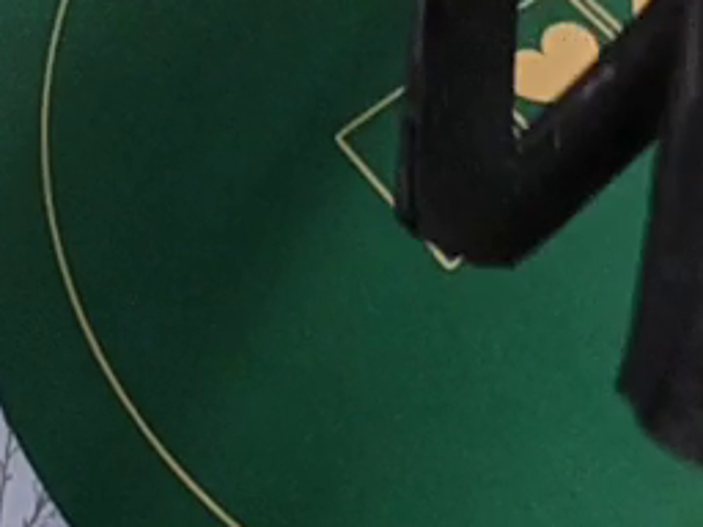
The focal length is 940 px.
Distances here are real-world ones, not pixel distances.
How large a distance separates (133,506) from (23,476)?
3.9 cm

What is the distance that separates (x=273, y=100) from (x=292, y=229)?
1.75 inches

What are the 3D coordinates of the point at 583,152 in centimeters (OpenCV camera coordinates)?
(2.7, -1.3, 10.7)

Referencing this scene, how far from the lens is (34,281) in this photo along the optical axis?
28.3 centimetres

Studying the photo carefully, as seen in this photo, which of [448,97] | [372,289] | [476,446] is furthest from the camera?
[372,289]

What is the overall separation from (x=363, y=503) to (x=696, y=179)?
0.666ft

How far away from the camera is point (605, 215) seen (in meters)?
0.256

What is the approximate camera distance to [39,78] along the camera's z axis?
12.20 inches

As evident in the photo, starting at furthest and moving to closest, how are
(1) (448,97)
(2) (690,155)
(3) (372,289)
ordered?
(3) (372,289)
(1) (448,97)
(2) (690,155)

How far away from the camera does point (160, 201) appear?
28.3cm

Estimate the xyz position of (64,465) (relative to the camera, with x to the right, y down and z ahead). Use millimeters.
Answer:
(-84, 58, 260)

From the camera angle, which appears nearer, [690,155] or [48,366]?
[690,155]

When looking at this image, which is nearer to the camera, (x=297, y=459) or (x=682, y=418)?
(x=682, y=418)

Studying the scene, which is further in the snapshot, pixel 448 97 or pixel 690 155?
pixel 448 97

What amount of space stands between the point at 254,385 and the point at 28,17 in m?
0.166

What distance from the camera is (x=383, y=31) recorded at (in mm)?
290

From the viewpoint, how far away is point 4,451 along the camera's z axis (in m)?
0.267

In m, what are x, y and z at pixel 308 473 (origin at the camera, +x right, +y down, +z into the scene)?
(-0.012, 0.056, 0.247)

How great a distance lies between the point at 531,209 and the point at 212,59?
0.210 meters

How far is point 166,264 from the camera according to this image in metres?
0.276

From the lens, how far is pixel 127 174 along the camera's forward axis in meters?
0.289

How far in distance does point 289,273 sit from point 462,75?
17.0 cm

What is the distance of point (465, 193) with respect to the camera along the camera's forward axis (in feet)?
0.345
